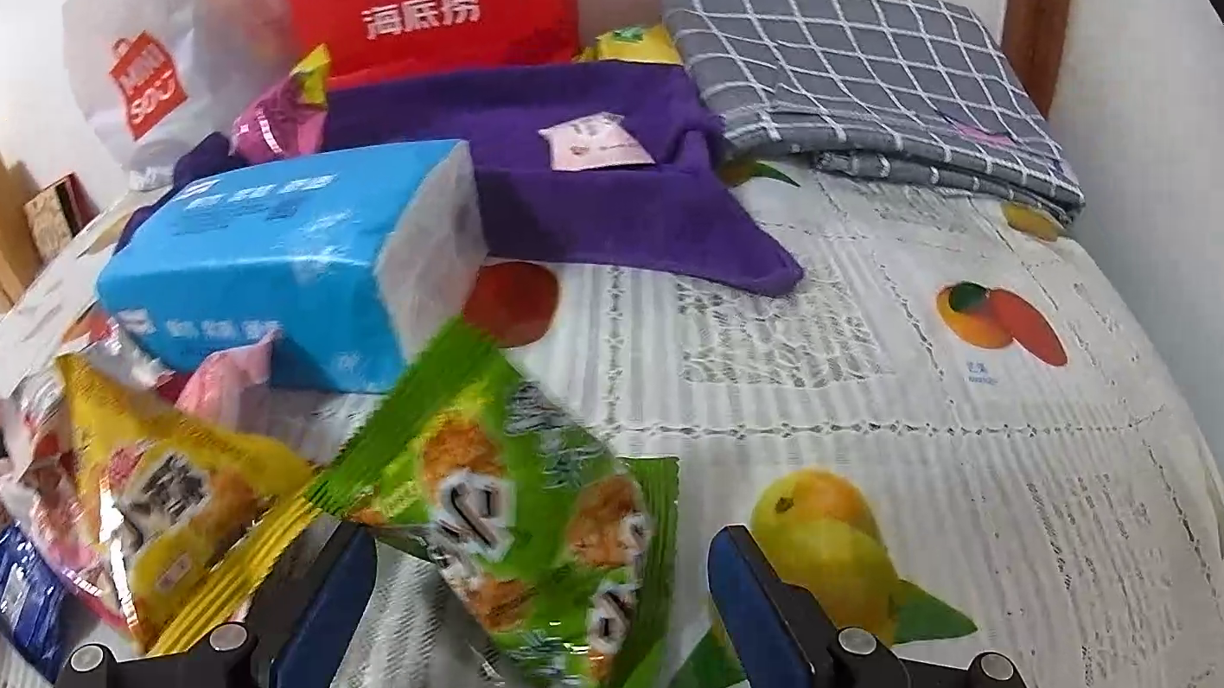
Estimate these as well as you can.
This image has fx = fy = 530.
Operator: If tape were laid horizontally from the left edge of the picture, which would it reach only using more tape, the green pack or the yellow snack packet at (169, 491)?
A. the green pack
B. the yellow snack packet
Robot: A
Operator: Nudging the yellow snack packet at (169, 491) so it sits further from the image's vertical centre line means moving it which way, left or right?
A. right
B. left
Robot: B
